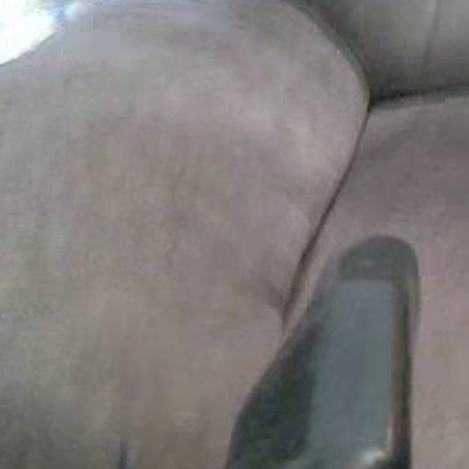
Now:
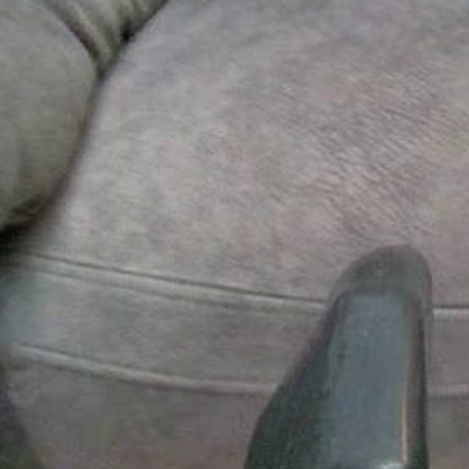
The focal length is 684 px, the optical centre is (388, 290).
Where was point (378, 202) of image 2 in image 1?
out of view
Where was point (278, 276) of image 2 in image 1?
out of view
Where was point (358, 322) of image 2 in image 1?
on the gripper
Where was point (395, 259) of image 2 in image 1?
on the gripper
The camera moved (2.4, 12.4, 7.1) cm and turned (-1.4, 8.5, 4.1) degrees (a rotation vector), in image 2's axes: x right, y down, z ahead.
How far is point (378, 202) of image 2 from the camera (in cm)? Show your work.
Same point in image 1: out of view, so can't triangulate
Depth ≈ 28.7 cm
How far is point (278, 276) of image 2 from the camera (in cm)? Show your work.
Same point in image 1: out of view, so can't triangulate
Depth ≈ 28.0 cm
